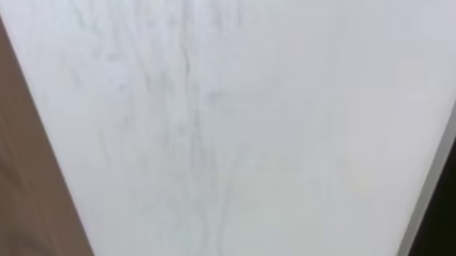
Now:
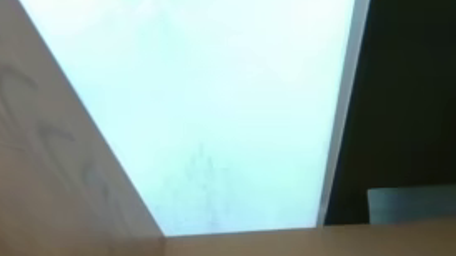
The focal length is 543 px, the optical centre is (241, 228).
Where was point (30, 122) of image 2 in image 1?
out of view
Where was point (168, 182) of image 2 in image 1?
out of view
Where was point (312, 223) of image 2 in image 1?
out of view
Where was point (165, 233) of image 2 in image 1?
out of view
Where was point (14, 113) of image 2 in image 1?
out of view
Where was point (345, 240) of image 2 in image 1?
out of view
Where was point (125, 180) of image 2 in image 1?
out of view
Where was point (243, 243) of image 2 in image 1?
out of view
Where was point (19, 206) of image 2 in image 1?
out of view
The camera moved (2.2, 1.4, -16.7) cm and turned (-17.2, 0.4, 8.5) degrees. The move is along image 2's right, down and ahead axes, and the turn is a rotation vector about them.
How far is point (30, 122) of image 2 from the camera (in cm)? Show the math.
In image 1: out of view, so can't triangulate
Estimated depth ≈ 59.0 cm
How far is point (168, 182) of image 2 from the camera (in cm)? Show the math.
In image 1: out of view, so can't triangulate
Estimated depth ≈ 102.1 cm
